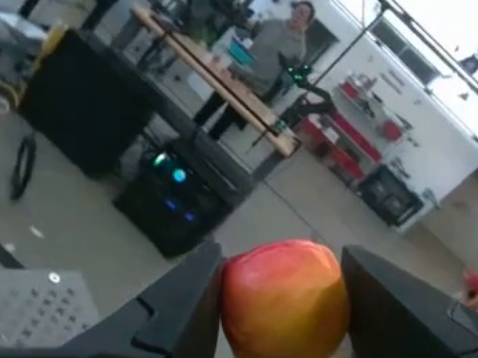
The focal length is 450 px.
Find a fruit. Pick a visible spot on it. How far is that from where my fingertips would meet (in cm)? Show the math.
Where the fingertips would meet: pixel (292, 261), depth ≈ 10.9 cm
Fruit: pixel (284, 292), depth ≈ 9.1 cm
Forward = object depth - fingertip depth = 9.1 - 10.9 = -1.8 cm
Right of the fingertips ≈ -0.3 cm
Down from the fingertips ≈ 0.3 cm
Total distance = sqrt(forward^2 + right^2 + down^2) = sqrt((-1.8)^2 + (-0.3)^2 + 0.3^2) = 1.8 cm
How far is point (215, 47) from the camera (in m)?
2.98
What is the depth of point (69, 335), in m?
0.34
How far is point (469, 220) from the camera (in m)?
4.49
